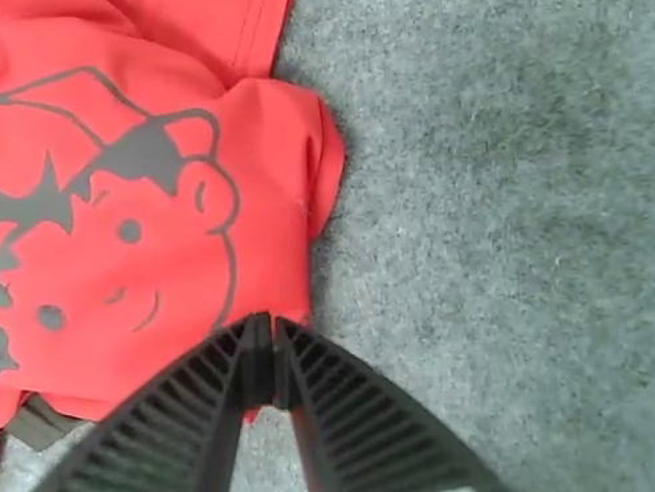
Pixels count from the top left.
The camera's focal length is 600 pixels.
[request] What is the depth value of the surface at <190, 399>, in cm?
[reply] Roughly 10.0 centimetres from the viewpoint.
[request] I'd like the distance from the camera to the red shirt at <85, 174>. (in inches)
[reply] Roughly 8.5 inches from the viewpoint.
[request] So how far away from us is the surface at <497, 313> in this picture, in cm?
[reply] 26.3 centimetres from the camera.
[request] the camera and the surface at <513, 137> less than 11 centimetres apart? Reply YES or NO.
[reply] NO
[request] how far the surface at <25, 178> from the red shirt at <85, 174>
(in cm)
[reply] It comes to 2.5 centimetres.
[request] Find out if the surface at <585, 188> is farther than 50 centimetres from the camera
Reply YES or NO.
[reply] NO
